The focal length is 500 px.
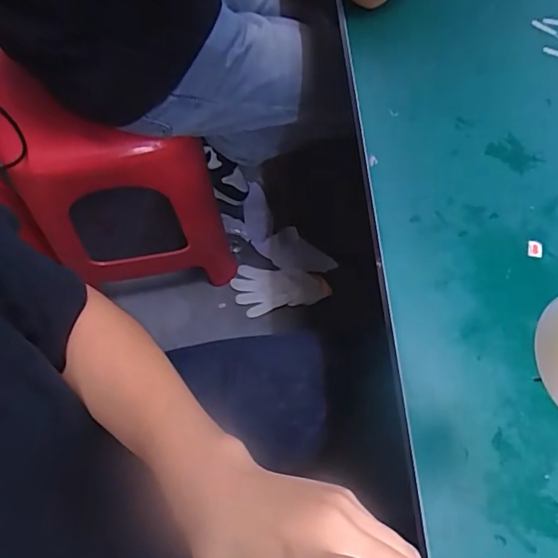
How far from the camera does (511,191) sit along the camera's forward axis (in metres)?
0.376

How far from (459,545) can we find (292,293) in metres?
0.817

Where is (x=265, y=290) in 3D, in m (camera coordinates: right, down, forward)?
(-0.030, 0.025, 1.092)

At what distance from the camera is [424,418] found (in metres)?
0.311

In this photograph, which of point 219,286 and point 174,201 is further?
point 219,286

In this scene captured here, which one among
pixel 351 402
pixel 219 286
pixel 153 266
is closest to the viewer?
pixel 351 402

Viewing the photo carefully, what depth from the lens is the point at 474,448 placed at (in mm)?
306

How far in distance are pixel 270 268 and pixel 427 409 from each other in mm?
808

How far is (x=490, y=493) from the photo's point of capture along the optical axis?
0.297 metres

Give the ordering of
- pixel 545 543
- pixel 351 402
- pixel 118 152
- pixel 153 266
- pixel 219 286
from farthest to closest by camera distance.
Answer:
pixel 219 286 → pixel 153 266 → pixel 118 152 → pixel 351 402 → pixel 545 543

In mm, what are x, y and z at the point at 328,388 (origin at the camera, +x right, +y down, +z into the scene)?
(53, 117, 532)

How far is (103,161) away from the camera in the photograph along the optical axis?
0.689 metres

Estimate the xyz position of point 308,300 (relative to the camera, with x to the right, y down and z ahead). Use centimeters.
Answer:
(6.3, 4.6, 108.5)

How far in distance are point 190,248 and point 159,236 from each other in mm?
60

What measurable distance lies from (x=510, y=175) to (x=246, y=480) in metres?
0.295

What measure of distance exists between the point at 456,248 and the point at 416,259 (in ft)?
0.115

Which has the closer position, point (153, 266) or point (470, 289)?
point (470, 289)

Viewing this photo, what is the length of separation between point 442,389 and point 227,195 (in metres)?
0.736

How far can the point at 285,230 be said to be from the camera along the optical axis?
3.778 ft

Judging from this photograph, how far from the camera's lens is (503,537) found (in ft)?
0.943

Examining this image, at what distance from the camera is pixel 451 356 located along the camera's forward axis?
325 mm

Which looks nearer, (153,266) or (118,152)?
(118,152)

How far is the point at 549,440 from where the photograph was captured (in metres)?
0.308
